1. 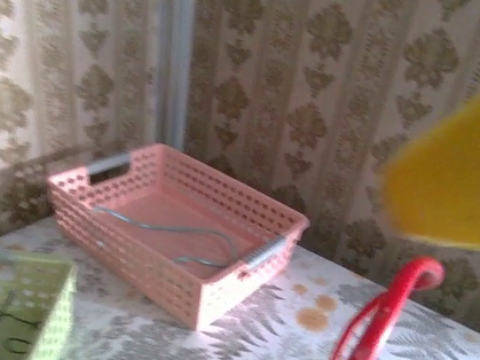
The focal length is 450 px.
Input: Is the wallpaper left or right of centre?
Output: right
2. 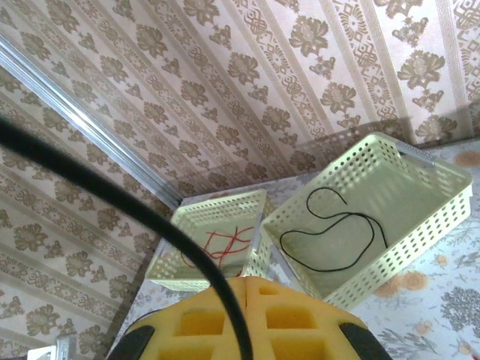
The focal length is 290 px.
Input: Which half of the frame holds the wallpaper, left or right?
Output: left
